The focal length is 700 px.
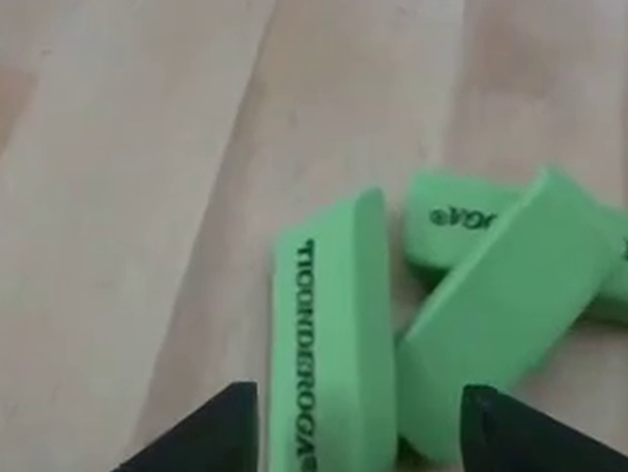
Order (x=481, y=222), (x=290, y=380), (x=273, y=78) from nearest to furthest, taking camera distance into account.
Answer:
(x=290, y=380)
(x=481, y=222)
(x=273, y=78)

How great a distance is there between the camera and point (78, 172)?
0.141 metres

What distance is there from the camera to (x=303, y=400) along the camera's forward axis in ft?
0.369

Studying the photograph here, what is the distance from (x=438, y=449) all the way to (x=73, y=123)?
9.8cm

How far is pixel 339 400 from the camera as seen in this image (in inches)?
4.31

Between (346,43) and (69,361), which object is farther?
(346,43)

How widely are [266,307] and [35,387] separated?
44 millimetres

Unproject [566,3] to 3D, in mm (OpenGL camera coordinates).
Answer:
(66, 60, -187)

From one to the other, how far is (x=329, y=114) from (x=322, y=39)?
22 mm

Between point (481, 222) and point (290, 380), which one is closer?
point (290, 380)

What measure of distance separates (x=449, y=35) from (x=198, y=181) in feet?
0.246

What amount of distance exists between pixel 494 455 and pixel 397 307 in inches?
1.94

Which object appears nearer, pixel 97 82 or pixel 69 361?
pixel 69 361

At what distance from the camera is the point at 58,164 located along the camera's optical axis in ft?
0.465

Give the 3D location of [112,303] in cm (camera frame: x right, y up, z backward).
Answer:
(-3.8, -1.3, -13.0)

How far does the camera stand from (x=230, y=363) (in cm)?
12.8

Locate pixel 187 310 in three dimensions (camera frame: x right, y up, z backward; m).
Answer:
(-0.024, -0.014, -0.131)

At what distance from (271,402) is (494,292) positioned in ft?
0.144

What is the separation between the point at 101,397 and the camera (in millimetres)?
121

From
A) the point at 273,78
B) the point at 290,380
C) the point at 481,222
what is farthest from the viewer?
the point at 273,78

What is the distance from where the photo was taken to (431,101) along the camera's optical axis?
0.165 metres

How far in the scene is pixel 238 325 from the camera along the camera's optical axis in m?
0.131

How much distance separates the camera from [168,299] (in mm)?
132
